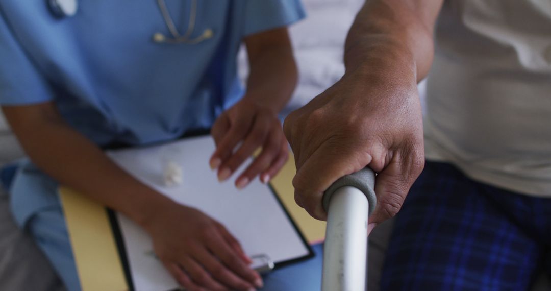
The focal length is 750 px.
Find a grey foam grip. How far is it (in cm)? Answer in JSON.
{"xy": [356, 182], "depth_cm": 47.2}
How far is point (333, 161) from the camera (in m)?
0.479
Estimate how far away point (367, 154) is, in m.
0.486
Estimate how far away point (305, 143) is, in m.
0.506
